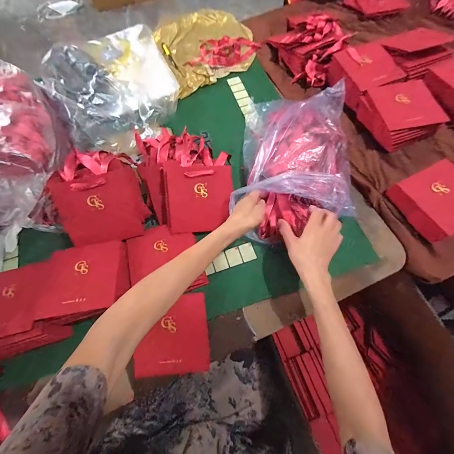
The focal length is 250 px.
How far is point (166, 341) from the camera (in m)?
0.464
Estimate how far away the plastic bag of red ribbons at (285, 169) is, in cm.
56.2
